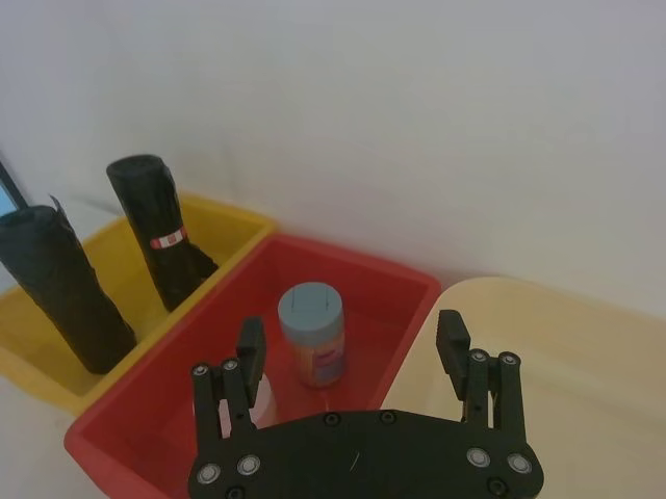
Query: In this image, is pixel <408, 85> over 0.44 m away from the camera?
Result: No
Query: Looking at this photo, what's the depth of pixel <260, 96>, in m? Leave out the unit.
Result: 0.351
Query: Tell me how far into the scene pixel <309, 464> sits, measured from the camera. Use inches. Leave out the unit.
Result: 4.0
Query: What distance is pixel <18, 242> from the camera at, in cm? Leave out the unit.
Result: 27.3
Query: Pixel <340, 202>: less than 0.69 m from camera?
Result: Yes
